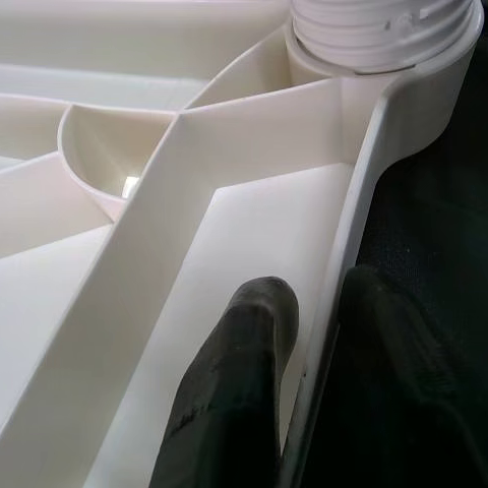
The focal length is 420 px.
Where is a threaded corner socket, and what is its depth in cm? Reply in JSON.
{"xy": [386, 29], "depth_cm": 10.9}
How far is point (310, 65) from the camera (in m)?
0.127
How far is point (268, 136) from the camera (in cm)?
13.9
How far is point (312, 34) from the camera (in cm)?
11.9
